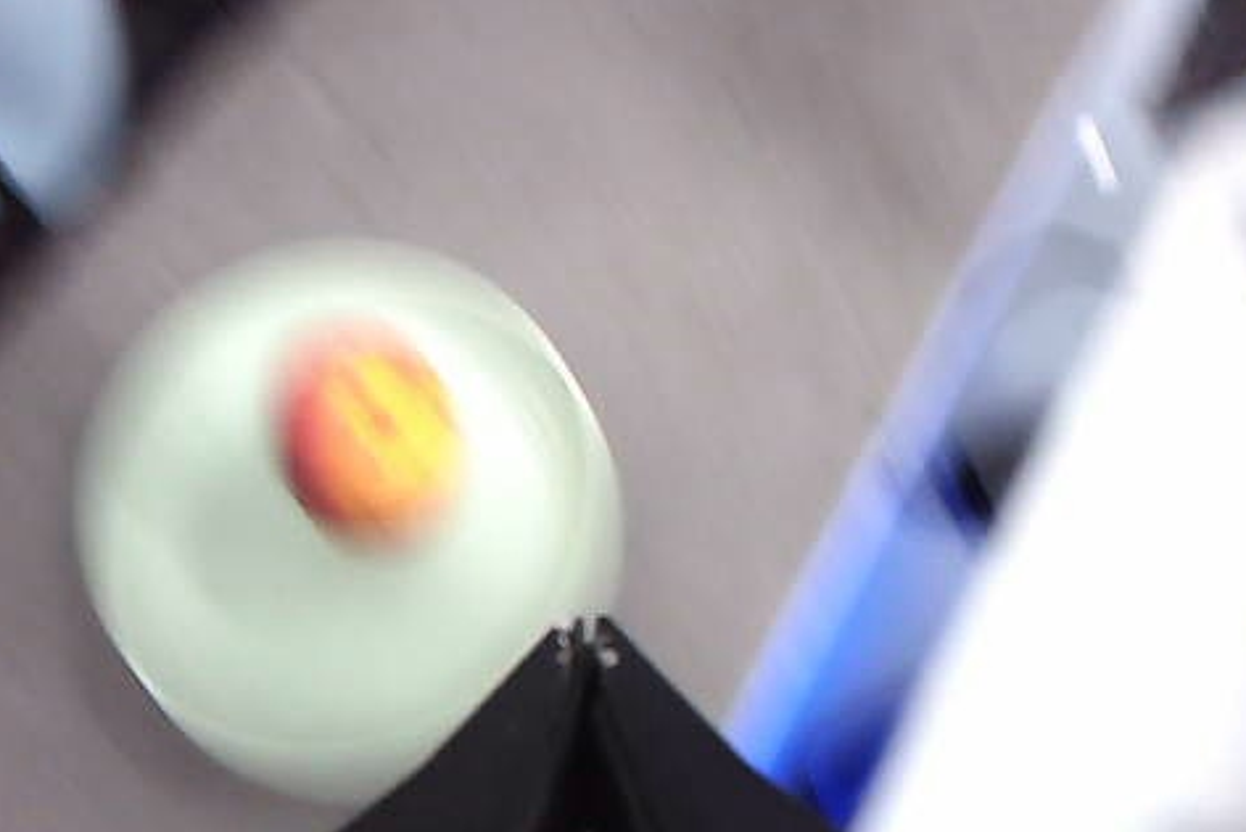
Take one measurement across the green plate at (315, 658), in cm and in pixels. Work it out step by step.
True span: about 20.6 cm
Edge pixels: (133, 667), (543, 335)
Span in the image = sqrt((543 - 133)^2 + (667 - 335)^2) = 528 px
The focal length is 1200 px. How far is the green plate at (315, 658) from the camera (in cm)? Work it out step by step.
Depth = focal length * true span / span in the image = 1200 * 20.6 / 528 = 46.8 cm
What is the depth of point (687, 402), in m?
0.512
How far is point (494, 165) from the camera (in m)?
0.565
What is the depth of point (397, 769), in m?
0.456
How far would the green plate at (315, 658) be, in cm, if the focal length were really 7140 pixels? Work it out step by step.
Depth = focal length * true span / span in the image = 7140 * 20.6 / 528 = 278.6 cm
